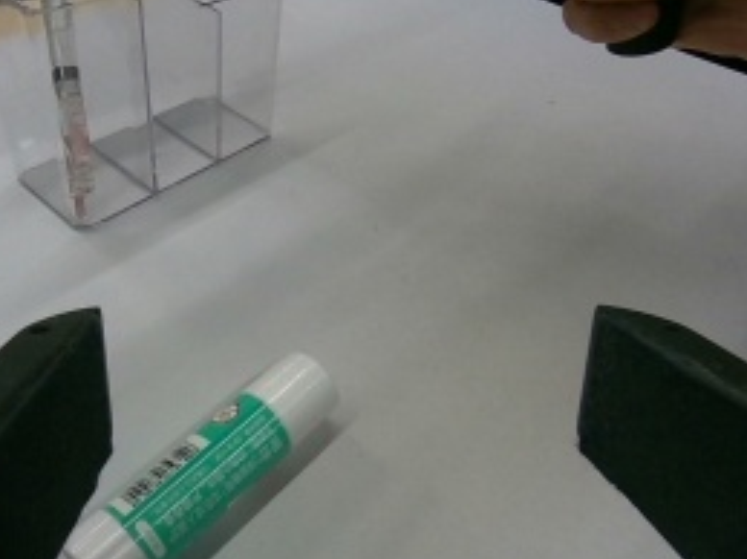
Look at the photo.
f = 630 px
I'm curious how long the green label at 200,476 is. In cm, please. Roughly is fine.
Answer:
5
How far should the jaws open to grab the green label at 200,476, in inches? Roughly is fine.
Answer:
1
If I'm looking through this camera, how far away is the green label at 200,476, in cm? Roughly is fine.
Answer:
18
